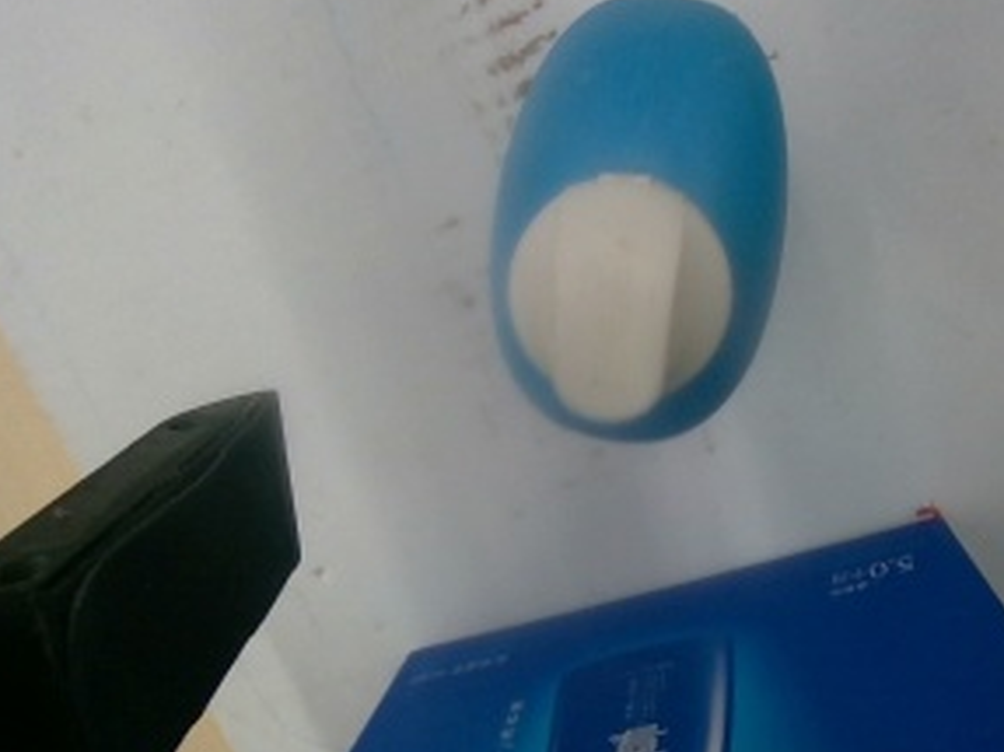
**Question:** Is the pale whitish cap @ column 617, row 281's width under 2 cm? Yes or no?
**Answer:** no

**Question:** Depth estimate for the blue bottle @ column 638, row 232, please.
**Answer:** 10.7 cm

